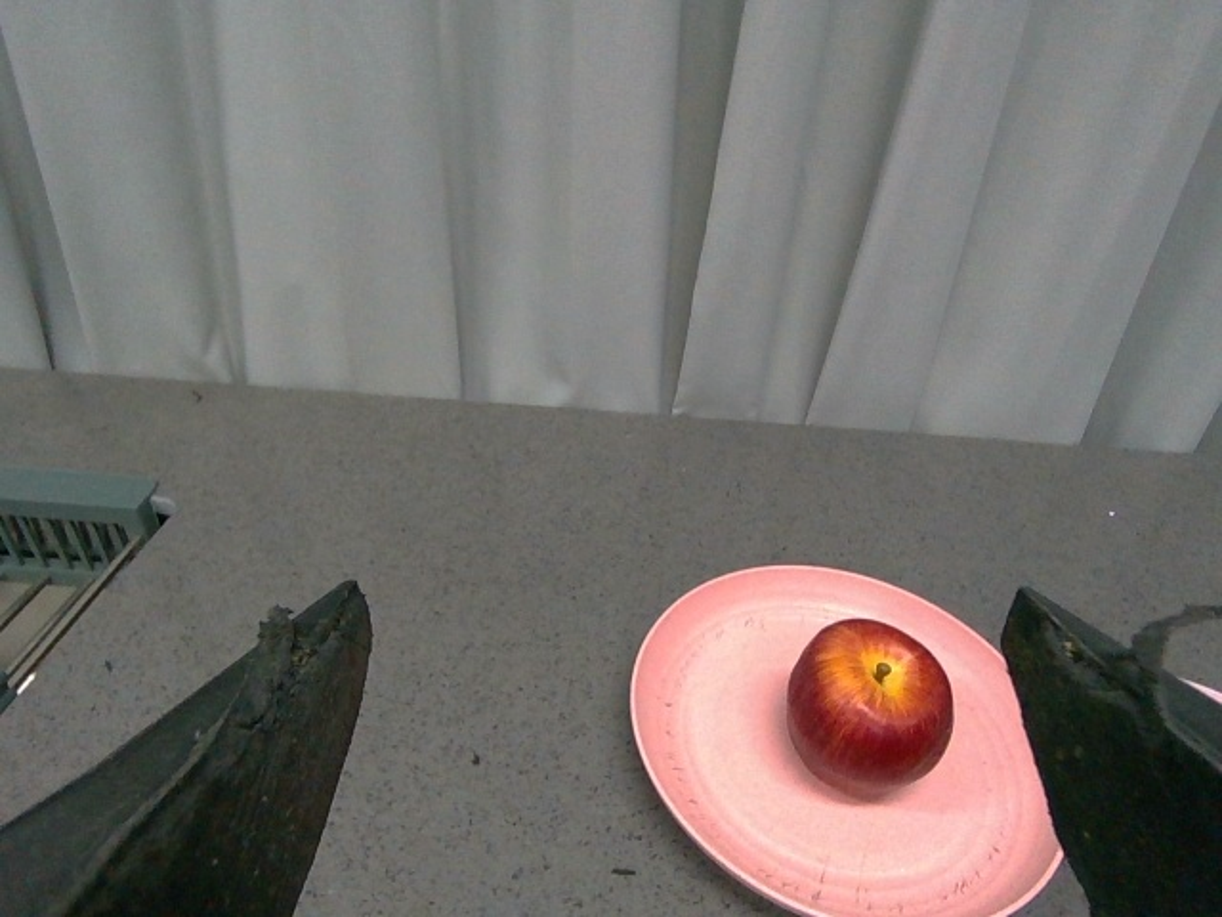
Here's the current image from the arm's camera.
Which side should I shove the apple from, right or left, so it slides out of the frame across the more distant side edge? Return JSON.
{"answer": "right"}

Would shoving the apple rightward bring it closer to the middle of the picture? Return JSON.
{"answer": "no"}

